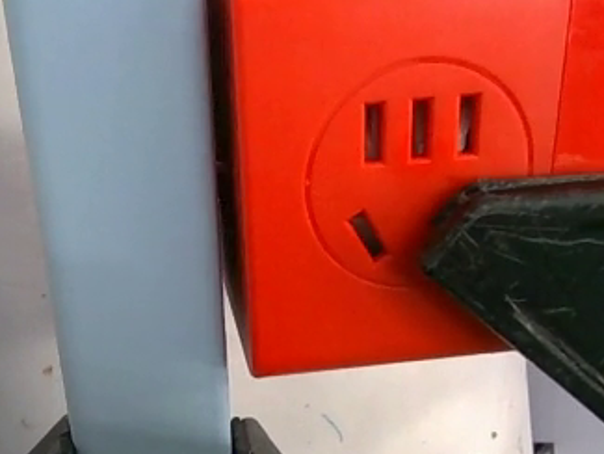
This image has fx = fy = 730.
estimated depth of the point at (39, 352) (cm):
18.3
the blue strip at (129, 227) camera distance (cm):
10.0
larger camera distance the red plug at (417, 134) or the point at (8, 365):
point at (8, 365)
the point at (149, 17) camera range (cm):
9.3
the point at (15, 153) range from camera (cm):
18.5
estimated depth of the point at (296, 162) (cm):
9.7
